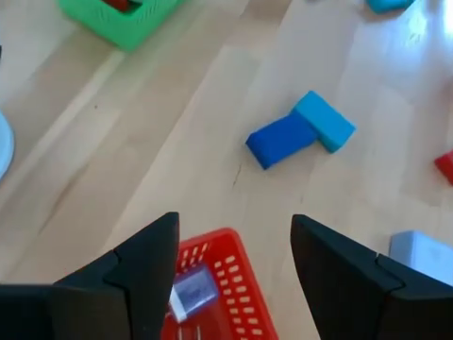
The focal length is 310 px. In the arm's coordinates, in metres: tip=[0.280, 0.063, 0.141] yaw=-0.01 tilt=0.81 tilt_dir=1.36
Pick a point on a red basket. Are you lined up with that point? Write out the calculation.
Red basket: at (235, 320)
Going straight down, the gripper lands at: (186, 271)
Offset right in the picture: about 0.038 m
Offset up in the picture: about -0.032 m
Picture right, in the arm's axes = (cos(yaw), sin(yaw)) = (cos(-0.01), sin(-0.01)) = (1.000, -0.010)
Picture up, in the arm's axes = (-sin(yaw), cos(yaw)) = (0.010, 1.000)
Move = offset right * picture right + offset up * picture up = 0.038 * (1.000, -0.010) + (-0.032) * (0.010, 1.000) = (0.038, -0.032) m
New position = tip + move = (0.280, 0.063) + (0.038, -0.032) = (0.318, 0.031) m
Distance to move = sqrt(0.038^2 + (-0.032)^2) = 0.050 m
Lined up (within 0.02 m)? 0.050 >= 0.02, so no
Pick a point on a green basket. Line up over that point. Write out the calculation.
Green basket: at (125, 27)
Going straight down, the gripper lands at: (186, 271)
Offset right in the picture: about -0.062 m
Offset up in the picture: about 0.207 m
Picture right, in the arm's axes = (cos(yaw), sin(yaw)) = (cos(-0.01), sin(-0.01)) = (1.000, -0.010)
Picture up, in the arm's axes = (-sin(yaw), cos(yaw)) = (0.010, 1.000)
Move = offset right * picture right + offset up * picture up = -0.062 * (1.000, -0.010) + 0.207 * (0.010, 1.000) = (-0.060, 0.208) m
New position = tip + move = (0.280, 0.063) + (-0.060, 0.208) = (0.220, 0.271) m
Distance to move = sqrt((-0.060)^2 + 0.208^2) = 0.216 m
Lined up before the move (within 0.02 m)? 0.216 >= 0.02, so no
